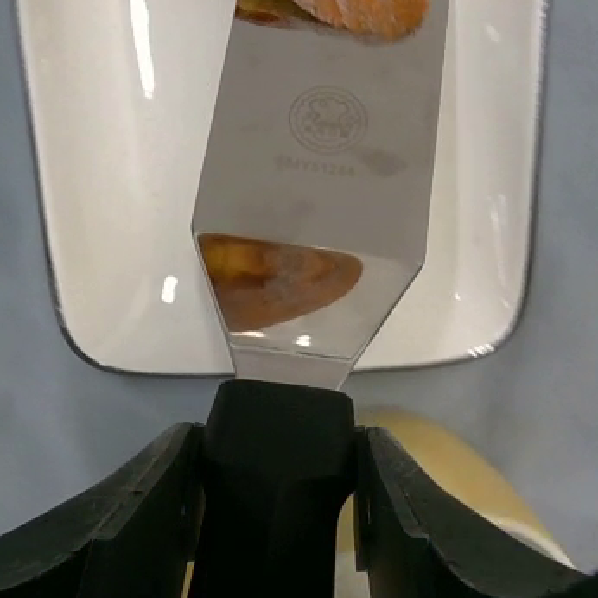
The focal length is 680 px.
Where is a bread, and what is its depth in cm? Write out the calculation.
Location: (268, 284)
Edges: (211, 283), (356, 283)
Apparent size = 356 - 211 = 145 px
Physical size ≈ 3.4 cm
Distance = focal length * physical size / apparent size = 680 * 3.4 / 145 = 15.9 cm
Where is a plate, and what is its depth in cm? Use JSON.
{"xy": [123, 21], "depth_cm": 20.3}
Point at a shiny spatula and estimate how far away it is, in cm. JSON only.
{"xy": [315, 189], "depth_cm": 16.5}
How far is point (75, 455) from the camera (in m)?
0.252
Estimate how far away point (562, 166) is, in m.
0.228
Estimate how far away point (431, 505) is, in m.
0.098
